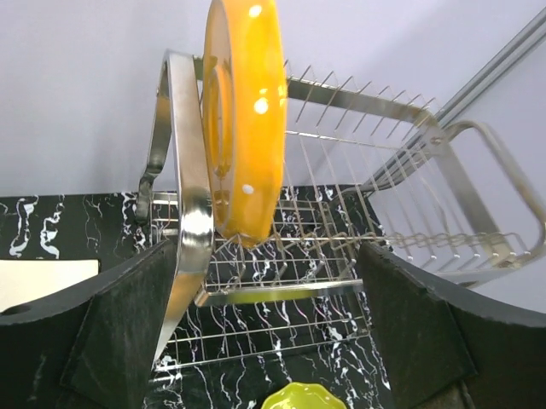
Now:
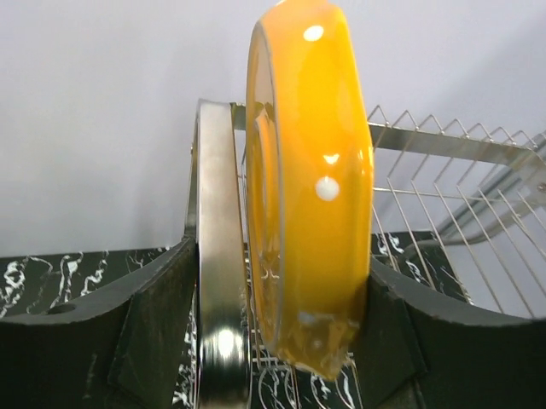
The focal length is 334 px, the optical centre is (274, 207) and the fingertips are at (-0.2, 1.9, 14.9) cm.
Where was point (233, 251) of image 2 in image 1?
[200, 156]
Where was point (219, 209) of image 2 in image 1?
[189, 129]
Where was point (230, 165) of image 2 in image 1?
[195, 101]
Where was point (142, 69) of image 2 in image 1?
[107, 22]
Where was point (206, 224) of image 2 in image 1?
[180, 138]
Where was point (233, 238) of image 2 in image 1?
[199, 148]
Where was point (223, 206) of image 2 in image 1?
[191, 127]
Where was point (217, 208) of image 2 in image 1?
[187, 129]
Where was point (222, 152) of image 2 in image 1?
[189, 91]
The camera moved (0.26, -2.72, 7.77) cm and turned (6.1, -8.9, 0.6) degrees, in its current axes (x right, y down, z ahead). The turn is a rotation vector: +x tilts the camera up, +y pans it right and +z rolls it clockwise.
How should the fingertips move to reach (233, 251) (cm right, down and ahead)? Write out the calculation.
Match in image 1: (200, 156)
Lens distortion: small
Without the rotation = (200, 156) rotated by (-6.1, 8.9, -0.6) degrees = (253, 193)
Shift in y = 193 - 251 = -58 px
Pixels from centre = 193 - 207 = -14 px
Depth = (focal length × move down - pixels from centre × move ahead) / shift = (334 × (-2.72) - (-14) × 7.77) / (-58) = (-908.48 - (-108.78)) / (-58) = -799.7 / (-58) = 13.8 cm
Right of the camera = (x - centre x) × depth / focal length = (233 - 274) × 13.8 / 334 = -1.7 cm
Down from the camera = (y - centre y) × depth / focal length = (251 - 207) × 13.8 / 334 = 1.8 cm
Offset = (right, down, depth) - fingertips = (-1.7, 1.8, 13.8) - (-0.2, 1.9, 14.9) = (-1.5, -0.1, -1.1) cm
Would closing now pinch that exact spot? yes
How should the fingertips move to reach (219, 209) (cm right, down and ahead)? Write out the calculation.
Match in image 1: (189, 129)
Lens distortion: small
Without the rotation = (189, 129) rotated by (-6.1, 8.9, -0.6) degrees = (243, 168)
Shift in y = 168 - 209 = -41 px
Pixels from centre = 168 - 207 = -39 px
Depth = (focal length × move down - pixels from centre × move ahead) / shift = (334 × (-2.72) - (-39) × 7.77) / (-41) = (-908.48 - (-303.03)) / (-41) = -605.45 / (-41) = 14.8 cm
Right of the camera = (x - centre x) × depth / focal length = (219 - 274) × 14.8 / 334 = -2.4 cm
Down from the camera = (y - centre y) × depth / focal length = (209 - 207) × 14.8 / 334 = 0.1 cm
Offset = (right, down, depth) - fingertips = (-2.4, 0.1, 14.8) - (-0.2, 1.9, 14.9) = (-2.2, -1.8, -0.1) cm
Would closing now pinch that exact spot? maybe
